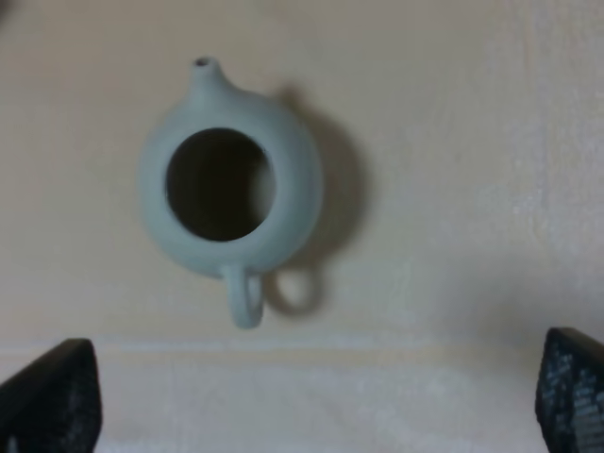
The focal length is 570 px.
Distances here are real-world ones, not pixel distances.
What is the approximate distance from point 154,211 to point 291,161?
61mm

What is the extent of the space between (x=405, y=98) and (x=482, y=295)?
0.357 ft

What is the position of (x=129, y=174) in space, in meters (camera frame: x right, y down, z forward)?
(-0.090, -0.027, 0.300)

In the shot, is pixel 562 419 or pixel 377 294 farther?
pixel 377 294

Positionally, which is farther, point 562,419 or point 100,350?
point 100,350

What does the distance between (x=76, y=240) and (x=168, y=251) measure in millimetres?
83

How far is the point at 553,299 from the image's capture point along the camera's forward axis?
0.298m

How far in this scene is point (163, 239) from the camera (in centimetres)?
24.3

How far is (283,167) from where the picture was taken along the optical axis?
0.237 meters

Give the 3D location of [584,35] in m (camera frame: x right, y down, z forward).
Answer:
(0.139, -0.095, 0.288)

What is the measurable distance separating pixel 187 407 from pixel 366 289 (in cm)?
11.4

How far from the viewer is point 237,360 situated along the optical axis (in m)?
0.305

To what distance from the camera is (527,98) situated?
291 millimetres

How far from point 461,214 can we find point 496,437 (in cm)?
11.9

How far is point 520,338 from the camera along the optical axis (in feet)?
0.983

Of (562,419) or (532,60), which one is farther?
(532,60)

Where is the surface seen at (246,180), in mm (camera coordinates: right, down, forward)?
(-29, -24, 295)

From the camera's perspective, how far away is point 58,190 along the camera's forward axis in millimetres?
301

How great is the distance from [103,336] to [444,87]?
0.720 feet

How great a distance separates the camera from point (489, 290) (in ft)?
0.978

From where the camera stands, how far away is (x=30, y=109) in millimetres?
299
